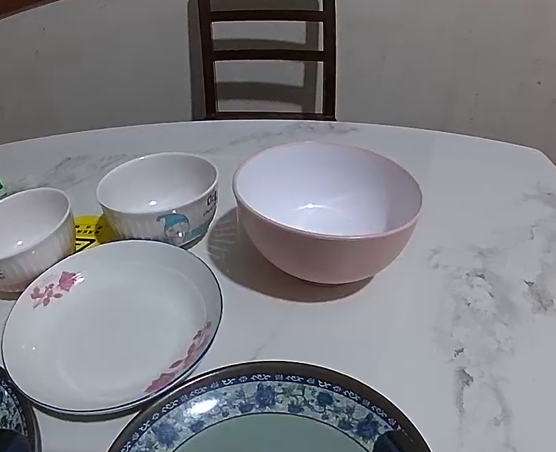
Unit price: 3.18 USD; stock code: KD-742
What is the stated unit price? 3.18 USD
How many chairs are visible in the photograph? One
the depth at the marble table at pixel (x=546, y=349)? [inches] Approximately 11.6 inches.
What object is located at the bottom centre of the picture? It is a plate with a blue floral border and a dark rim.
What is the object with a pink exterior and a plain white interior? A bowl
